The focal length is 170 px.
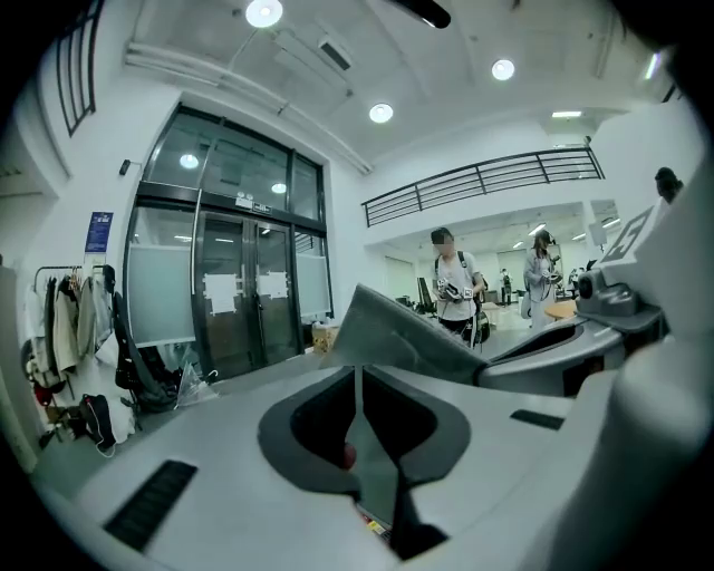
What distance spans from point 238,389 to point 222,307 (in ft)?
3.704

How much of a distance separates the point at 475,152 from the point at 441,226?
2019 mm

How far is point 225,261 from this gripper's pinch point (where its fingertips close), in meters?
2.741

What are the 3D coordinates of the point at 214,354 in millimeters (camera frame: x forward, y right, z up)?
(1799, -1921, -991)

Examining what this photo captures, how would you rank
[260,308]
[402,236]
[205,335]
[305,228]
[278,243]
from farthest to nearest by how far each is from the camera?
1. [402,236]
2. [305,228]
3. [278,243]
4. [260,308]
5. [205,335]

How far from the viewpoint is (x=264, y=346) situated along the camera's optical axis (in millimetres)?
2427

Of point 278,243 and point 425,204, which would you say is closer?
point 278,243

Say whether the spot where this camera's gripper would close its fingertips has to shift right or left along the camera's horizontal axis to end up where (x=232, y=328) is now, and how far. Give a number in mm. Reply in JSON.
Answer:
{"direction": "left", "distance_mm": 1773}

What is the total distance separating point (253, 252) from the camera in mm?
2437

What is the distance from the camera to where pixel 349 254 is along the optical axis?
393.8 cm

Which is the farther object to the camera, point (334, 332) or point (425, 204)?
point (425, 204)

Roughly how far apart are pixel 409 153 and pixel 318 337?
4.996 m

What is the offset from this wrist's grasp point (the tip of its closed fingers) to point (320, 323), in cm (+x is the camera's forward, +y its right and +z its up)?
(309.0, -67.9, -77.1)

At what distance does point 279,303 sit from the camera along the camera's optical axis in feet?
8.986

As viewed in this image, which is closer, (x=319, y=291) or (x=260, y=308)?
(x=260, y=308)

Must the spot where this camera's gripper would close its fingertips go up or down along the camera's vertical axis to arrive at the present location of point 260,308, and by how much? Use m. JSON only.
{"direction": "down", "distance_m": 0.366}

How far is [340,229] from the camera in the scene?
12.330 feet

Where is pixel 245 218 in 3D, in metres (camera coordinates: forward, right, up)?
(2.328, -1.751, 1.032)

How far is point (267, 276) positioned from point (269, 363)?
1.450 metres

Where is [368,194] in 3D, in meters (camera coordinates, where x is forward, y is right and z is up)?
(4.528, 0.397, 2.538)

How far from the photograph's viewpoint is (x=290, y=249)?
9.848ft

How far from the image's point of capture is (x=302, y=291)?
3.184 meters

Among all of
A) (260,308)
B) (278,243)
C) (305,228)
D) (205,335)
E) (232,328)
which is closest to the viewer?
(205,335)

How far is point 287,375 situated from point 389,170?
5212 mm

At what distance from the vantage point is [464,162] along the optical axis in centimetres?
290.8

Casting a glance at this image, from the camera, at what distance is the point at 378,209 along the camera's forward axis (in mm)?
4310

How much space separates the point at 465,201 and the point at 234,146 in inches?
181.80
